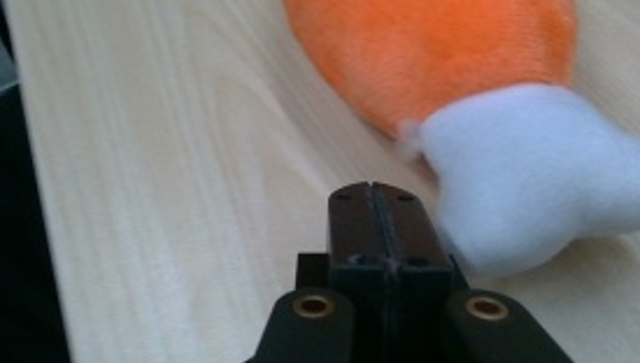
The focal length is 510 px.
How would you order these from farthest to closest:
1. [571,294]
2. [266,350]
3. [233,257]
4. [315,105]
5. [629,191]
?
[315,105] → [233,257] → [571,294] → [629,191] → [266,350]

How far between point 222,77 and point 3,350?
154 mm

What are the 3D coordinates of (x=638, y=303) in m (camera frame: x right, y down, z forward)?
(0.073, 0.028, 0.115)

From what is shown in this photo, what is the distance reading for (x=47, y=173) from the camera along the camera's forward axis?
167mm

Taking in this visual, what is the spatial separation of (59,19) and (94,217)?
102 mm

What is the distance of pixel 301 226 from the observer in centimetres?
14.0

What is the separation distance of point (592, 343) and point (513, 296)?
19 millimetres

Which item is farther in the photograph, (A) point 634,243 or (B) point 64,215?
(B) point 64,215

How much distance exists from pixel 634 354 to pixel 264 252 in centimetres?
9.1

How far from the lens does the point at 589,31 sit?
156 millimetres

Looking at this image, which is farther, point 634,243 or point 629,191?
point 634,243

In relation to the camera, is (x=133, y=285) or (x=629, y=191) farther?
(x=133, y=285)

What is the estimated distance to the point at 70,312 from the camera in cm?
13.9

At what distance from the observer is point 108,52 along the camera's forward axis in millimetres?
192

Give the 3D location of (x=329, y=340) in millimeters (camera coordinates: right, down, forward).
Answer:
(1, 20, 62)

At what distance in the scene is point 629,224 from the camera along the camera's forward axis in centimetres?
10.1

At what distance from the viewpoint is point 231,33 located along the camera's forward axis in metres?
0.185

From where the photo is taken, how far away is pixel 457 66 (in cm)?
10.9

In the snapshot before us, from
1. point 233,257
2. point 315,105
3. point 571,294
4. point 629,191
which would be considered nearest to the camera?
point 629,191

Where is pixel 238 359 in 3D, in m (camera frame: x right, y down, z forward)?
(-0.020, 0.044, 0.125)

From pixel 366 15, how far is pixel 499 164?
0.153 feet

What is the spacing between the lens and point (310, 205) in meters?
0.143

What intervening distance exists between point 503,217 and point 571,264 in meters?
0.039
